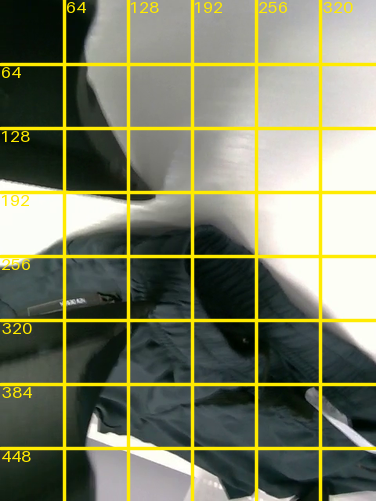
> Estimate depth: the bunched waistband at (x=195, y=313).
around 14.7 cm
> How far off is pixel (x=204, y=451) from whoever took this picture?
around 39.1 cm
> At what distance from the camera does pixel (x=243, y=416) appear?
around 27.2 cm
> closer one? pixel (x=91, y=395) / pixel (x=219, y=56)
pixel (x=91, y=395)
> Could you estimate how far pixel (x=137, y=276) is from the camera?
around 15.2 cm
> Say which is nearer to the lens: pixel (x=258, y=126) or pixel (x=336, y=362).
pixel (x=258, y=126)
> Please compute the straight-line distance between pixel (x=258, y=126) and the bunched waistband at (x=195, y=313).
around 8.5 cm
